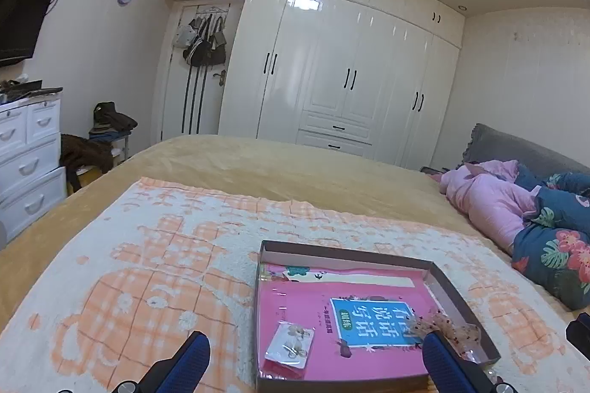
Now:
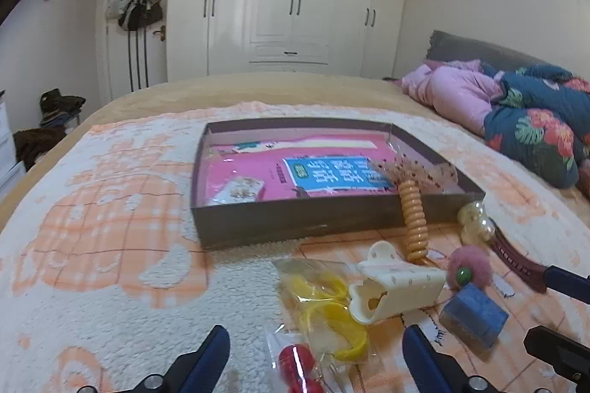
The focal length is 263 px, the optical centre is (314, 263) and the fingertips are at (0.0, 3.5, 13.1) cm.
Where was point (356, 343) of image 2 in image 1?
out of view
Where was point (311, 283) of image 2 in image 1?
out of view
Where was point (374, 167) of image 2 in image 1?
[410, 325]
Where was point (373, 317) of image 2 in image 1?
out of view
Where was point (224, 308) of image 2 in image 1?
out of view
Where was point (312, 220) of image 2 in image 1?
[353, 391]
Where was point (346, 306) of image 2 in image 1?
out of view
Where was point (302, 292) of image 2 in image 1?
out of view
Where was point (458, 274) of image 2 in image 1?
out of view
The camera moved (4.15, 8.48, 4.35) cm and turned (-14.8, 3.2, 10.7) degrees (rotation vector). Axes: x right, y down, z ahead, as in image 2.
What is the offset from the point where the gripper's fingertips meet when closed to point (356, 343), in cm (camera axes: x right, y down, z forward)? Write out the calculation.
Match in image 1: out of view, so can't triangulate
Depth by eye ≈ 12.8 cm
Right of the camera ≈ 2.1 cm
Down from the camera ≈ 4.1 cm
Offset = (right, down, depth) - fingertips = (2.1, 4.1, 12.8) - (0.0, 3.5, 13.1) = (2.1, 0.6, -0.3) cm
Is that point where the fingertips would close? maybe
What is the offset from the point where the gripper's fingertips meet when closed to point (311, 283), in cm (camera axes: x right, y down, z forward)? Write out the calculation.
Match in image 1: out of view, so can't triangulate
Depth by eye ≈ 15.9 cm
Right of the camera = (x - centre x) * depth / focal length = (311 - 314) * 15.9 / 263 = -0.2 cm
Down from the camera = (y - centre y) * depth / focal length = (283 - 263) * 15.9 / 263 = 1.2 cm
Offset = (right, down, depth) - fingertips = (-0.2, 1.2, 15.9) - (0.0, 3.5, 13.1) = (-0.2, -2.3, 2.8) cm
Is that point where the fingertips would close? no
